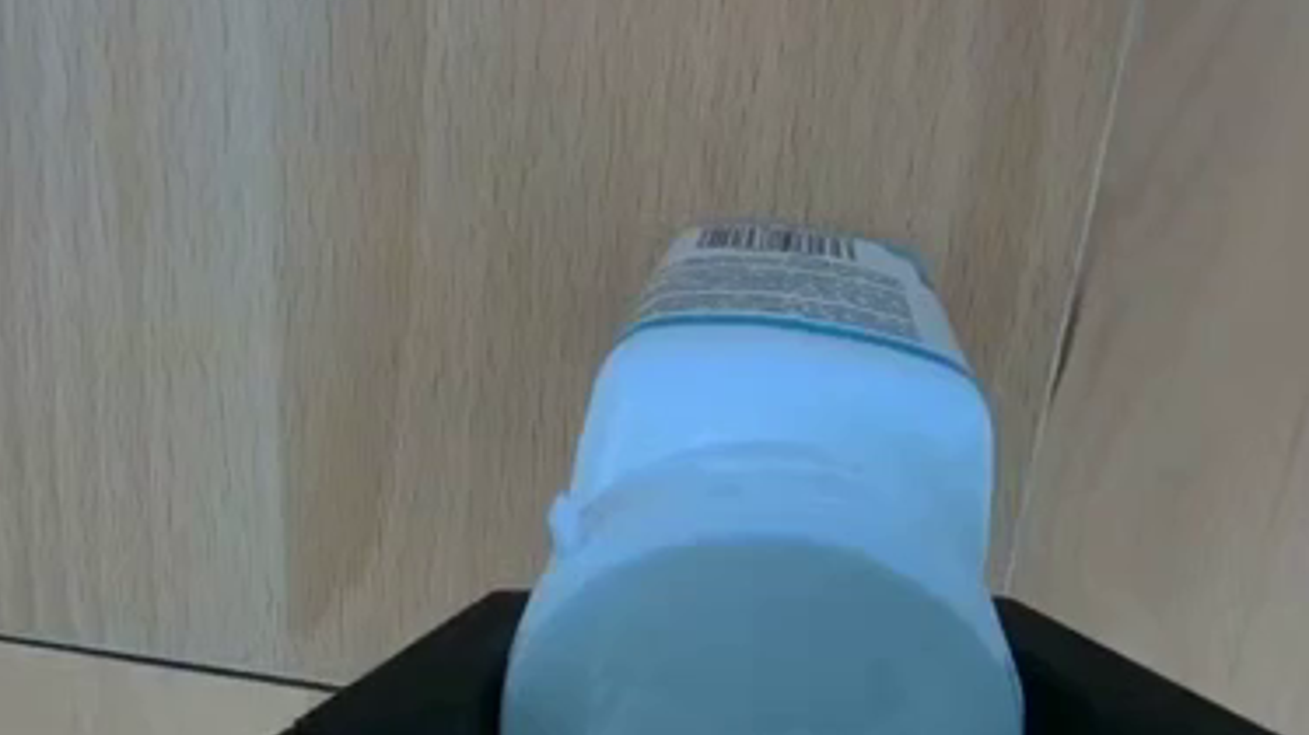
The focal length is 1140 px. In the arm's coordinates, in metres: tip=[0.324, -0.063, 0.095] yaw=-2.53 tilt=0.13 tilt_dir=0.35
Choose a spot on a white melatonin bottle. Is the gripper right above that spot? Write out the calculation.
White melatonin bottle: at (775, 642)
Where the gripper would land: (754, 656)
Gap right in the picture ~ 0.002 m
Gap up in the picture ~ 0.015 m
Picture right, in the arm's axes = (cos(yaw), sin(yaw)) = (cos(-2.53), sin(-2.53)) = (-0.819, -0.574)
Picture up, in the arm's axes = (-sin(yaw), cos(yaw)) = (0.574, -0.819)
Move = gap right * picture right + gap up * picture up = 0.002 * (-0.819, -0.574) + 0.015 * (0.574, -0.819) = (0.007, -0.013) m
Target = tip + move = (0.324, -0.063) + (0.007, -0.013) = (0.331, -0.076) m
Distance to move = sqrt(0.007**2 + (-0.013)**2) = 0.015 m
Lined up (within 0.02 m)? 0.015 < 0.02, so yes
